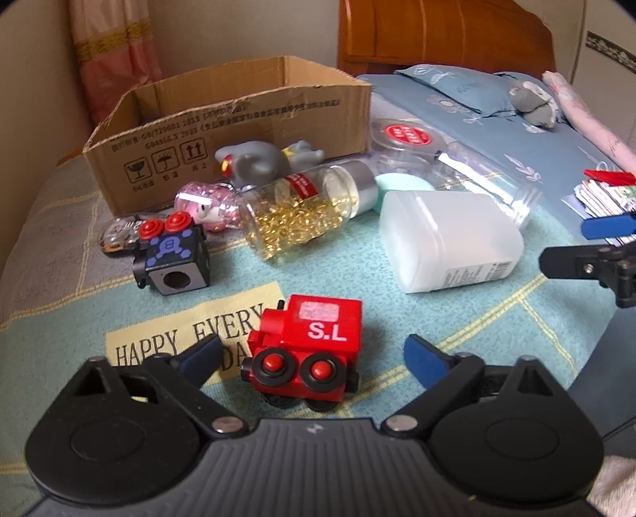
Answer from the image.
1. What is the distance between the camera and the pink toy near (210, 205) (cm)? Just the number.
19.5
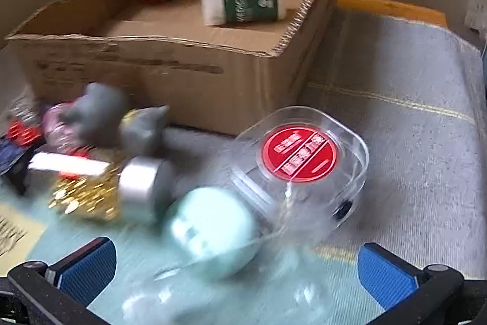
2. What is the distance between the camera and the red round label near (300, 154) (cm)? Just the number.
21.6
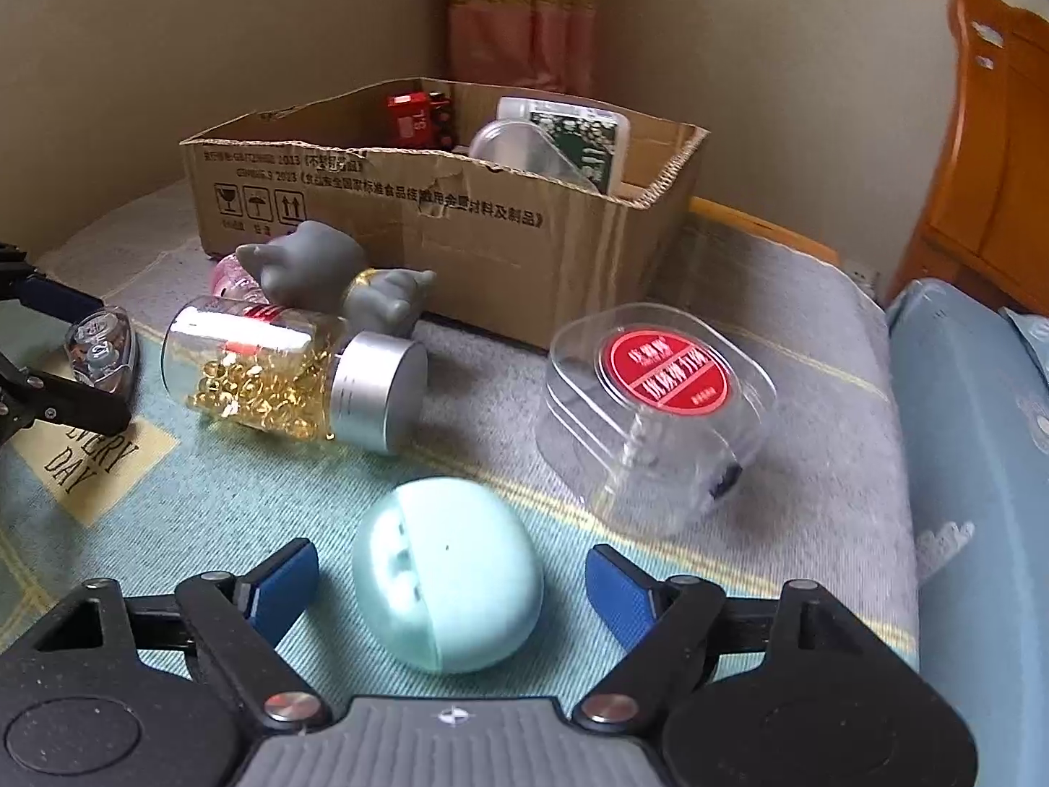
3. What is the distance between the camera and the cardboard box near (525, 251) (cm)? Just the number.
19.8
